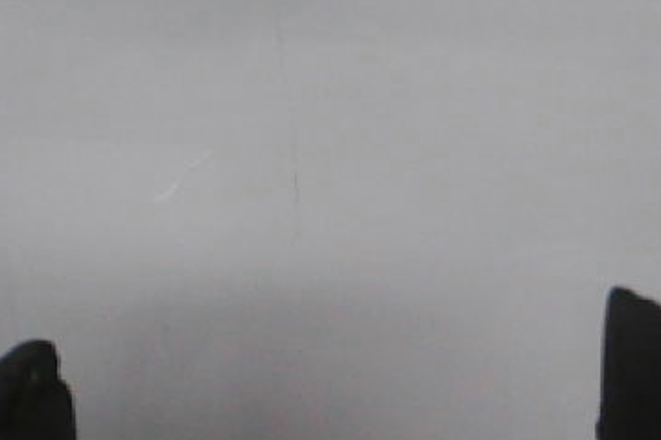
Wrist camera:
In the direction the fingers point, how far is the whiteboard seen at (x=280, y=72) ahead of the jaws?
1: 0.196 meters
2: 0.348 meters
1
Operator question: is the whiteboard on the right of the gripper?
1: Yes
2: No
2
